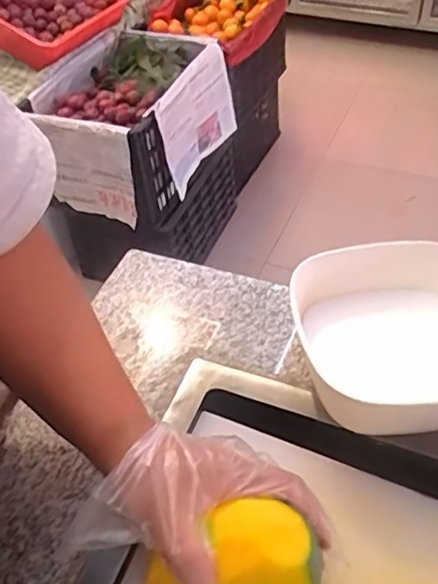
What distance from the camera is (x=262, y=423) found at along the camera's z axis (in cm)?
48.2

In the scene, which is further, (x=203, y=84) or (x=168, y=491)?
(x=203, y=84)

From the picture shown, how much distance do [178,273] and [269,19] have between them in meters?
1.43

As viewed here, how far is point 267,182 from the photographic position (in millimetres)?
2229

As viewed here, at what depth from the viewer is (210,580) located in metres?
0.32

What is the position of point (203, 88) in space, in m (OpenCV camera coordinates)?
(-0.039, -0.532, 1.485)

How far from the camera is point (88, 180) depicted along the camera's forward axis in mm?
1412

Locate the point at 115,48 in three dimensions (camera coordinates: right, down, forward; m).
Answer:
(-0.292, -0.685, 1.591)

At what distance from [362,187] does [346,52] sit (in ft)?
2.79

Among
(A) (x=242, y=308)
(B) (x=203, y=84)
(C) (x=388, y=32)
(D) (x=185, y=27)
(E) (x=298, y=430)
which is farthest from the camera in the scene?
(C) (x=388, y=32)

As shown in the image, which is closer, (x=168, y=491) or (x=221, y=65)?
(x=168, y=491)

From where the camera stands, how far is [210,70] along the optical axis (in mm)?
1494

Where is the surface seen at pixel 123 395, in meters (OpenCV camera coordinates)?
(-0.063, 0.068, 0.380)

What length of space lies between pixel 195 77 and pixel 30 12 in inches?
17.84

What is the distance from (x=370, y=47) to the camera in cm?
258.7

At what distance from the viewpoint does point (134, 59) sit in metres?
1.60

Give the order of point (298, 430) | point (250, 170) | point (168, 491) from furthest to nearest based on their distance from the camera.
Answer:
point (250, 170) → point (298, 430) → point (168, 491)

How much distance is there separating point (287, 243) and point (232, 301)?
161.7 cm

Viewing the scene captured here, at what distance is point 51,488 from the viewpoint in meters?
0.44

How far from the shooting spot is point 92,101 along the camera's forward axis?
57.30 inches

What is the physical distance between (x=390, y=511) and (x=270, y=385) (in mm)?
133

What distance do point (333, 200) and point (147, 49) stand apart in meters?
0.89
